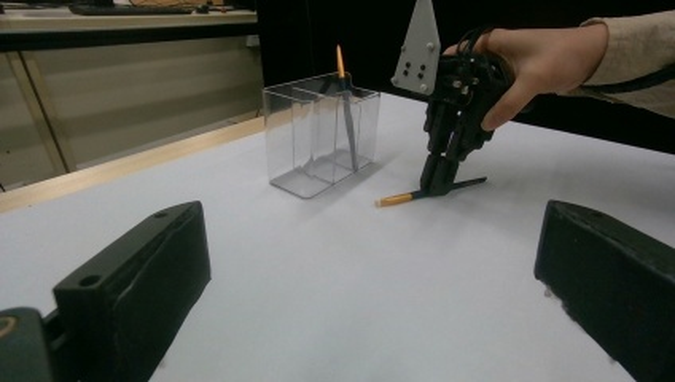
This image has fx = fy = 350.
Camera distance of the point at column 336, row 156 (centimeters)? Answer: 35.9
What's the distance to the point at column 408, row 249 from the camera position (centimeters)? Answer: 28.7
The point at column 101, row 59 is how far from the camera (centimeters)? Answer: 129.6
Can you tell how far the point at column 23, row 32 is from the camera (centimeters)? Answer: 80.0
